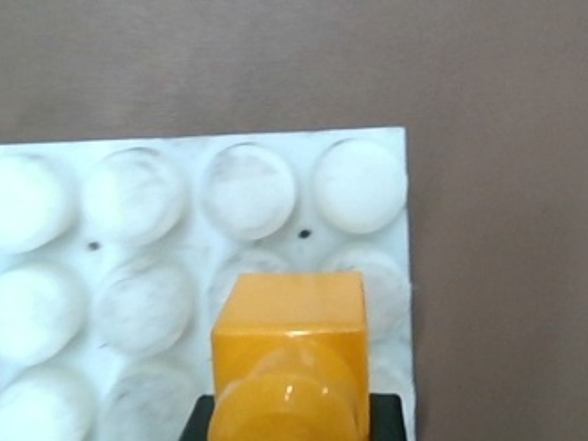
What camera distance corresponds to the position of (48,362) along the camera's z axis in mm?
208

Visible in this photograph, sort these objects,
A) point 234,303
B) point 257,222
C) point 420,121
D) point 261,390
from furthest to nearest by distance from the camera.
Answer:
point 420,121
point 257,222
point 234,303
point 261,390

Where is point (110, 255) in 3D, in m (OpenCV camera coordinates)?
(-0.054, 0.010, 0.210)

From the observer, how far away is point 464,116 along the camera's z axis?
21.3cm

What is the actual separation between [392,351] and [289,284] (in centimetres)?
6.5

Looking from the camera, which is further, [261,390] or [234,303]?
[234,303]

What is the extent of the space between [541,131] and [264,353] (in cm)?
13.0

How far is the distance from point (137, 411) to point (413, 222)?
9.9cm

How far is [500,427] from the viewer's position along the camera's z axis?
8.97 inches

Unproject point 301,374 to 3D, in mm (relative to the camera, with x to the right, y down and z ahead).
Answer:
(2, 26, 118)

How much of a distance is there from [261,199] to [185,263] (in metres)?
0.032

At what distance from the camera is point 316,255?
8.38 inches

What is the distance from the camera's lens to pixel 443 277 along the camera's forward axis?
220mm

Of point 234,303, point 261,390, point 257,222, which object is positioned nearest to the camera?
point 261,390

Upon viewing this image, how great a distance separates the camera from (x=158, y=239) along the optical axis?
19.5 centimetres

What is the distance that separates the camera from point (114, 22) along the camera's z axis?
206 millimetres

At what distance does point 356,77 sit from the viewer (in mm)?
210

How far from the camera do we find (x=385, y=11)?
20.8 centimetres

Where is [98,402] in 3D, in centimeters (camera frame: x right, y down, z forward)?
(-5.8, 5.4, 21.4)

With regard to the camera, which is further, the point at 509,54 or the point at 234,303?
the point at 509,54

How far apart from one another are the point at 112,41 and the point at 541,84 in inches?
5.28

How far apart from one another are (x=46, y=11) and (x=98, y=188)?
60 mm

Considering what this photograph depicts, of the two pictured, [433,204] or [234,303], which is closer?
[234,303]
